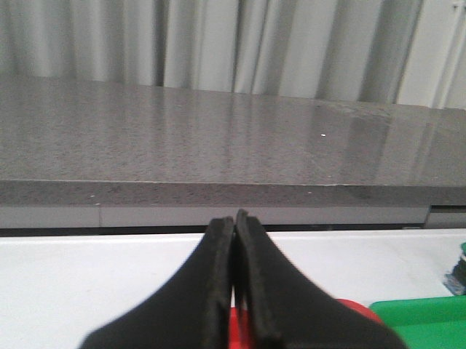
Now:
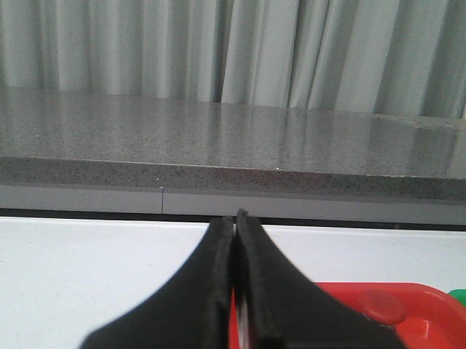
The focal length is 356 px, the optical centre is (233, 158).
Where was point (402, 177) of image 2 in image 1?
[334, 185]
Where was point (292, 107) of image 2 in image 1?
[237, 93]
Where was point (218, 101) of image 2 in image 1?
[160, 84]
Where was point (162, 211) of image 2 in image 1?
[99, 226]
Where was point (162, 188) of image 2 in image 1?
[97, 204]
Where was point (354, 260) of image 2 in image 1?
hidden
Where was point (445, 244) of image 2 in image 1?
[370, 245]
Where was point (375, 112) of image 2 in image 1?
[316, 97]
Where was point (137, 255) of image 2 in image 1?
[72, 282]
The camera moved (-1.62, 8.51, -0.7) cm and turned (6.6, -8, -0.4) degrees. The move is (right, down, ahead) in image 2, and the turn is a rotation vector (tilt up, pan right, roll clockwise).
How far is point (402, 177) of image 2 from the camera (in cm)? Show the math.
Same point in image 1: (334, 185)
Lens distortion: small
Without the rotation = (334, 185) rotated by (-6.6, 8, 0.4) degrees = (392, 230)
Parallax in y = 230 - 177 = 53 px
Pixels from centre = 230 - 158 = 72 px
Depth = (focal length × move down - pixels from centre × move ahead) / parallax = (356 × 8.51 - 72 × (-0.7)) / 53 = (3029.56 - (-50.4)) / 53 = 3079.96 / 53 = 58.1 cm
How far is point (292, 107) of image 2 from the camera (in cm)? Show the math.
Same point in image 1: (237, 93)
Lens distortion: small
Without the rotation = (237, 93) rotated by (-6.6, 8, 0.4) degrees = (287, 134)
Parallax in y = 134 - 107 = 27 px
Pixels from centre = 134 - 158 = -24 px
Depth = (focal length × move down - pixels from centre × move ahead) / parallax = (356 × 8.51 - (-24) × (-0.7)) / 27 = (3029.56 - 16.8) / 27 = 3012.76 / 27 = 111.6 cm
